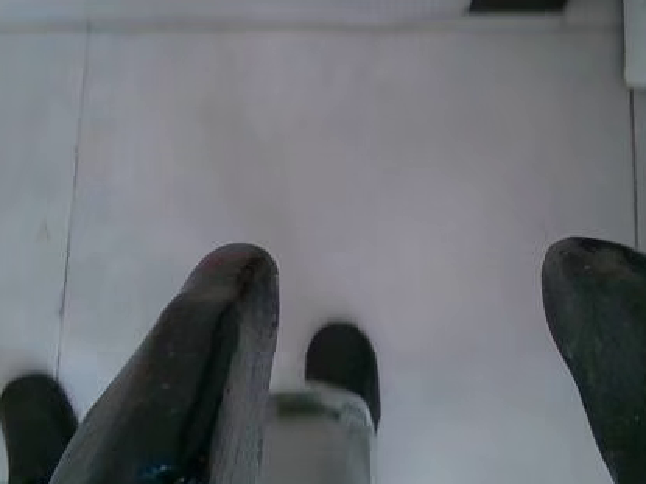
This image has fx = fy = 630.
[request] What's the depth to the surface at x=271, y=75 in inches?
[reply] 26
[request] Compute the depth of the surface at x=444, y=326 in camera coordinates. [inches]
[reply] 25
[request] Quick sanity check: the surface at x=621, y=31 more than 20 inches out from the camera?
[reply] yes
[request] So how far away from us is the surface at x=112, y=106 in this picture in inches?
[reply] 27
